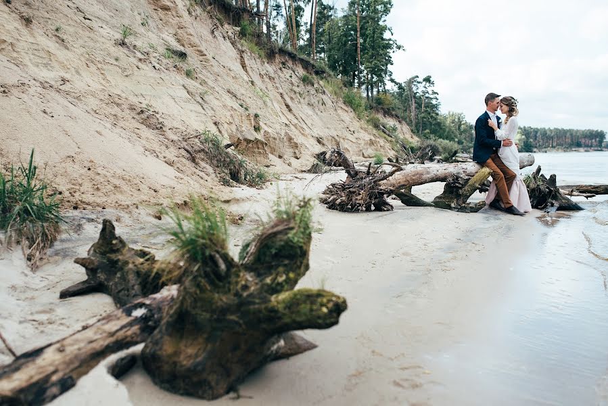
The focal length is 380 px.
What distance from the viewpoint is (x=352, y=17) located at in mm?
32375

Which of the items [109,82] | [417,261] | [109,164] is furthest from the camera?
[109,82]

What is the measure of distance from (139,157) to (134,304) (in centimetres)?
405

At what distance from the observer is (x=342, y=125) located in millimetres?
20625

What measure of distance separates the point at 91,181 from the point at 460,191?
240 inches

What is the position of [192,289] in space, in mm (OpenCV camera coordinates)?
(-518, 400, 1783)

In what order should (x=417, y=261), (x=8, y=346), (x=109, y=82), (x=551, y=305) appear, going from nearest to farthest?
(x=8, y=346) < (x=551, y=305) < (x=417, y=261) < (x=109, y=82)

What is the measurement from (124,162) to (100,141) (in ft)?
1.48

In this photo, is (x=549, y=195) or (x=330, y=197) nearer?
(x=330, y=197)

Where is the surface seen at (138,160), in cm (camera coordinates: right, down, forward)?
(-235, -60, 547)

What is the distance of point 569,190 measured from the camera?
1009 cm

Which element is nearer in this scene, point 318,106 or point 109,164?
point 109,164

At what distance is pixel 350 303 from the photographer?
9.18ft

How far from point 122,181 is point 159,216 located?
0.84 metres

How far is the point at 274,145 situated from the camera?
12133 millimetres

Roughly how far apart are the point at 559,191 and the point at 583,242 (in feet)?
12.1

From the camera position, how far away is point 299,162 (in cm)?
1288

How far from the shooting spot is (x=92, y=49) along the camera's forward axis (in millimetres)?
7945

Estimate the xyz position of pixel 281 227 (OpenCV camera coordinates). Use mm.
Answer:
(-119, 127, 1981)

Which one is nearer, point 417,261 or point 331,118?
point 417,261

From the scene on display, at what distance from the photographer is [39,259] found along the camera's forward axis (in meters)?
2.98

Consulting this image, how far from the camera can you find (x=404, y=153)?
24.5m

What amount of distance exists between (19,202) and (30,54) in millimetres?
4617
